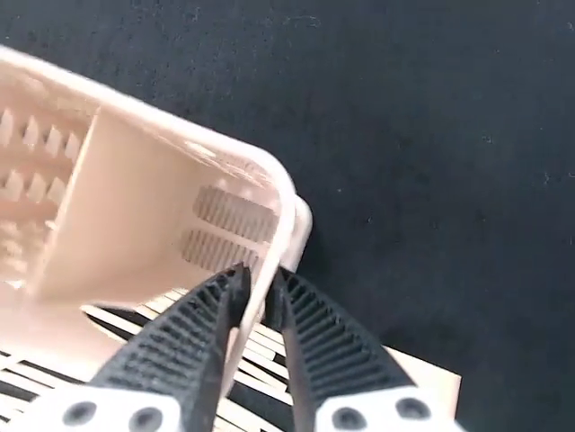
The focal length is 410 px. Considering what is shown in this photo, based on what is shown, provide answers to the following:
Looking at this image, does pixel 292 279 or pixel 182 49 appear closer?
pixel 292 279

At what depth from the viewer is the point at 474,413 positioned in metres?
0.27

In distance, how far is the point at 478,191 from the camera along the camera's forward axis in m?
0.28

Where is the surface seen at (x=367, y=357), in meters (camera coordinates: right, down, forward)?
(0.019, 0.033, 0.092)

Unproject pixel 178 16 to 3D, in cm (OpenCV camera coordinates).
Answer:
(-7.2, -13.3, 28.3)

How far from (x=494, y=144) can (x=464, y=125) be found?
2.4 cm

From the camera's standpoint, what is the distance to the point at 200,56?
28.2cm

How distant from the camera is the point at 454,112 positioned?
27.8 cm

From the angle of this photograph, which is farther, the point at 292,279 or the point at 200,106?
the point at 200,106

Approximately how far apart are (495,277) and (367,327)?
3.58 inches

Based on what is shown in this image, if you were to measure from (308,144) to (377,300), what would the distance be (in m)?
0.12

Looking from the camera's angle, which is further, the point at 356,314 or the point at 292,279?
the point at 356,314

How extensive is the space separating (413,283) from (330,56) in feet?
0.54

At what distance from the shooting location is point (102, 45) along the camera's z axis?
11.11 inches

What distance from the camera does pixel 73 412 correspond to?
0.08 meters

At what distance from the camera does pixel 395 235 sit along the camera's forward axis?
275 millimetres

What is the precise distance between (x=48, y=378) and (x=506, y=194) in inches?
13.04

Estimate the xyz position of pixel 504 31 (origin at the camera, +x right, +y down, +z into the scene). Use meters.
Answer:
(0.151, -0.122, 0.279)

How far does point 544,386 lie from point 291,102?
254 mm

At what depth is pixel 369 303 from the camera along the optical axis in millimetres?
274

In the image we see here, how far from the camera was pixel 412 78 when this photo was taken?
27.9 centimetres
